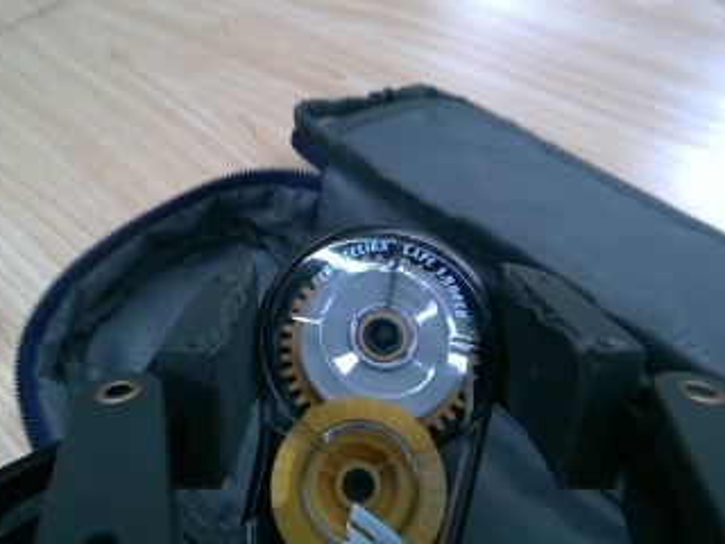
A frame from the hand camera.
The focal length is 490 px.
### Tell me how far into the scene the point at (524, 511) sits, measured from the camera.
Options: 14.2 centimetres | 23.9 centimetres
14.2 centimetres

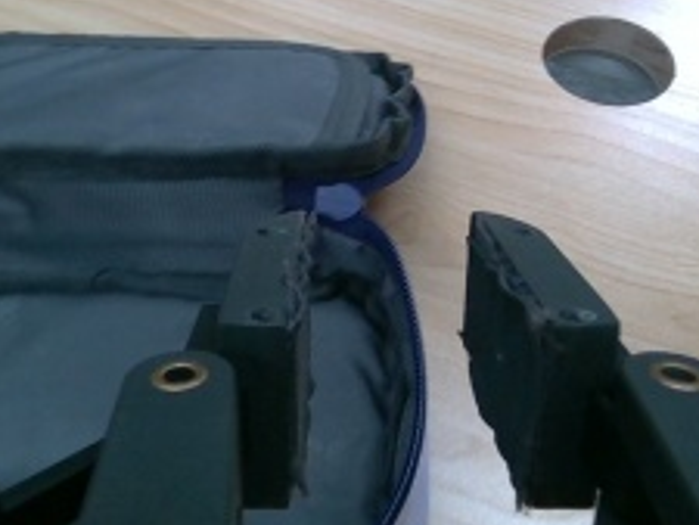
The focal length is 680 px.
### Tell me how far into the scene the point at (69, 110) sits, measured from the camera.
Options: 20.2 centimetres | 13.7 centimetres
20.2 centimetres

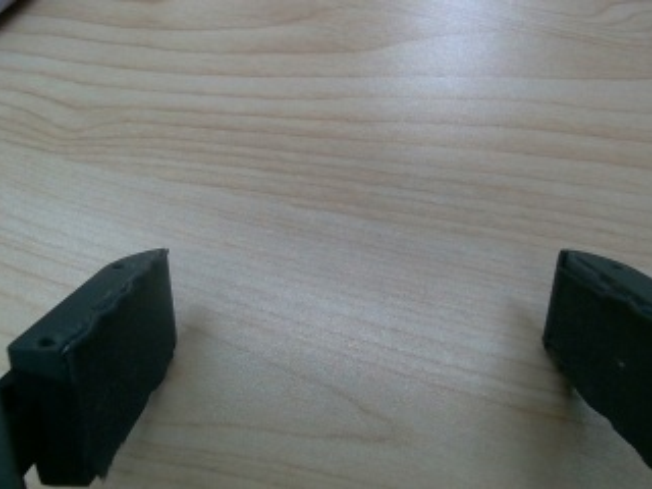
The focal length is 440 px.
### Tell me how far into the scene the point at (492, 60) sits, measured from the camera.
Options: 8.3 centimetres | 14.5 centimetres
14.5 centimetres

